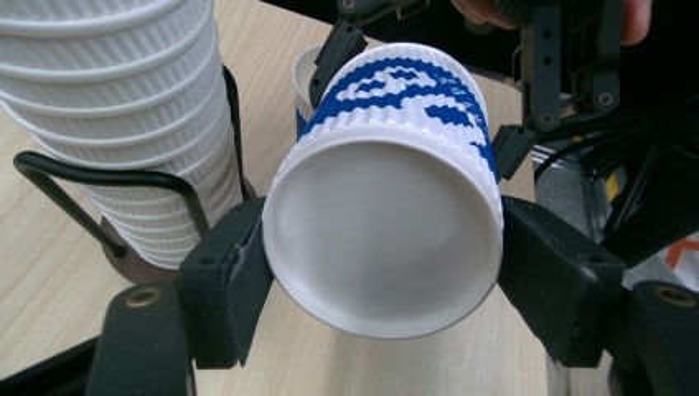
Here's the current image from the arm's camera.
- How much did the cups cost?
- The photo can't show what the cups cost.
- For this image, determine the depth of the cup @ [383, 230].
- 3.2 inches.
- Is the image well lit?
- Yes, fairly bright, with soft light
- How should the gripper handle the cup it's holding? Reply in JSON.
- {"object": "cup", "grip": "gentle, from both sides", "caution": "avoid squeezing hard, as the thin wall could crush"}
